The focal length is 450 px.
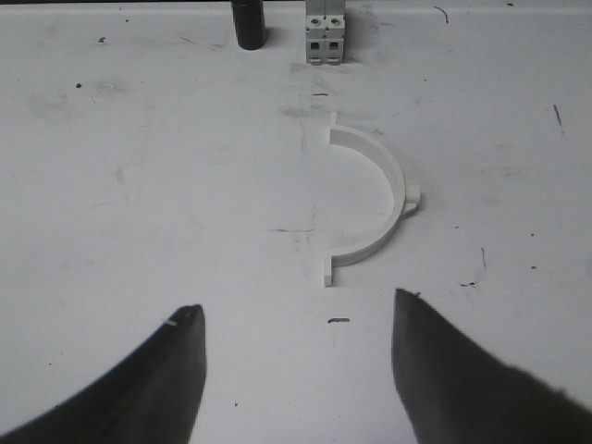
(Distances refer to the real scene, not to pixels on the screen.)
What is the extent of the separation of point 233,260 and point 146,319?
7.5 centimetres

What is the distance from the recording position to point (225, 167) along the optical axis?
0.392m

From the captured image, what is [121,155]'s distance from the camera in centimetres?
40.1

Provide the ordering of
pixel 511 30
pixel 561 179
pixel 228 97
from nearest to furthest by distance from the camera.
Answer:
pixel 561 179 → pixel 228 97 → pixel 511 30

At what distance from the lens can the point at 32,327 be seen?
0.329 m

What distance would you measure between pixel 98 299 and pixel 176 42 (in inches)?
10.84

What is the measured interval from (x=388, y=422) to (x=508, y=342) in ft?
0.323

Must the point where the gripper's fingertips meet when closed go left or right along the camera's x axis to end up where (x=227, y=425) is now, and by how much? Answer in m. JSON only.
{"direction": "left", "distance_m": 0.045}

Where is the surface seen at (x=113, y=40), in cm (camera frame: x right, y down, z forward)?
(-18.6, -17.8, 47.7)

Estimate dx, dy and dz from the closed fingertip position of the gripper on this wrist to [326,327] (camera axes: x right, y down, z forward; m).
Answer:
(0.021, 0.050, 0.204)

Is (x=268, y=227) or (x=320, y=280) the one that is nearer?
(x=320, y=280)

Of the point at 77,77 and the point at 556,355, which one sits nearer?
the point at 556,355

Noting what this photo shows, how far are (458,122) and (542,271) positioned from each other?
0.146 m

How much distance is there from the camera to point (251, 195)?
0.377m

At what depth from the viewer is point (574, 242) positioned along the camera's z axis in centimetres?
34.4

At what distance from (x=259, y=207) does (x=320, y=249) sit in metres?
0.062

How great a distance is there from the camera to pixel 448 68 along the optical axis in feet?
1.438

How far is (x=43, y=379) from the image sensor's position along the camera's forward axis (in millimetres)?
311

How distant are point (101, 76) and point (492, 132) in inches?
14.61

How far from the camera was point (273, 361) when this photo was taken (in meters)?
0.311

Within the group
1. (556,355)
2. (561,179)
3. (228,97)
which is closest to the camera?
(556,355)

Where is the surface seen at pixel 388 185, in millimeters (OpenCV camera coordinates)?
(79, -21, 378)

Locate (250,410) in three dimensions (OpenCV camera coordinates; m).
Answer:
(-0.028, 0.128, 0.296)

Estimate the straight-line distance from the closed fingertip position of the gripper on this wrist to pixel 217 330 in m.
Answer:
0.220

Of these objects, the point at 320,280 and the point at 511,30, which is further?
the point at 511,30

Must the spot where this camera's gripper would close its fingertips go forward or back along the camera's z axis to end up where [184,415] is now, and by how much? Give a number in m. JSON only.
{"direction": "back", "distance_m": 0.020}

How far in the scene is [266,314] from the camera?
12.87 inches
